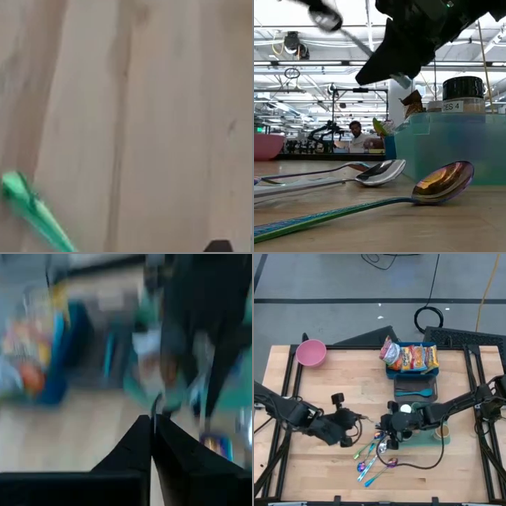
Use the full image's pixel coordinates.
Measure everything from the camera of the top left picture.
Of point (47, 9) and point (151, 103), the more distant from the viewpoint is point (47, 9).
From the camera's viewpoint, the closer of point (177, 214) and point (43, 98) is point (177, 214).
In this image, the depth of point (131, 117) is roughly 0.289 m.
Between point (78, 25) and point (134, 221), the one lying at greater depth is point (78, 25).
